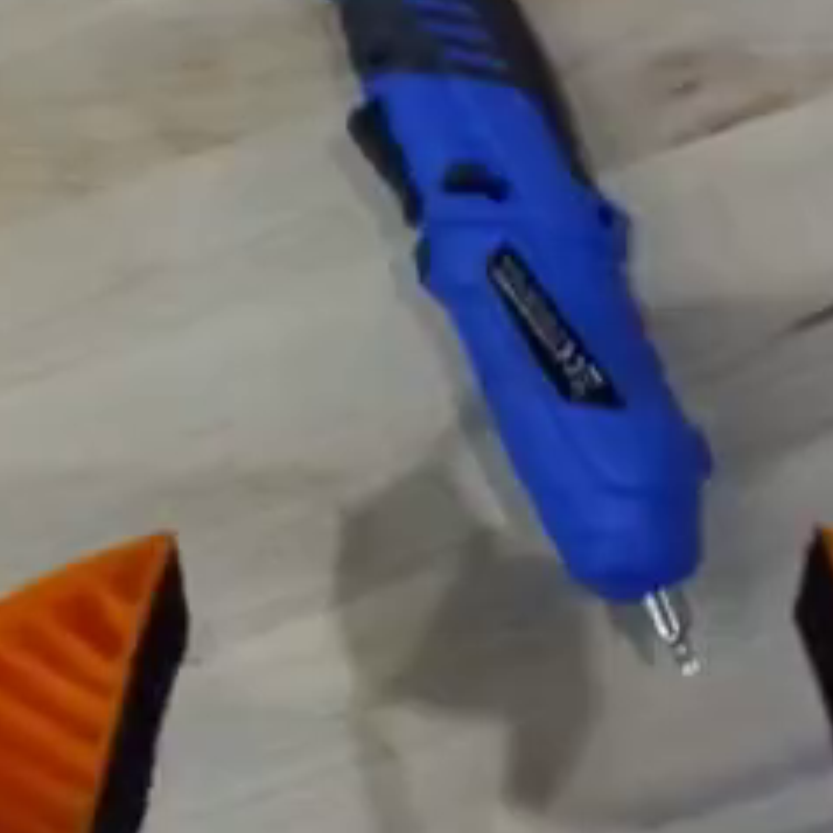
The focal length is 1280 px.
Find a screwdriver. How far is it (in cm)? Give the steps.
Position in the image: (463, 131)
Endpoints: (449, 315), (628, 227)
Size in pixels = sqrt((628 - 449)^2 + (315 - 227)^2) = 199 px
Physical size: about 5.3 cm
Distance = focal length * physical size / size in pixels = 1280 * 5.3 / 199 = 34.1 cm
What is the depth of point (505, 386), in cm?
33.1
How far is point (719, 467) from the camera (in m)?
0.364
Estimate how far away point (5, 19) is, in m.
0.380
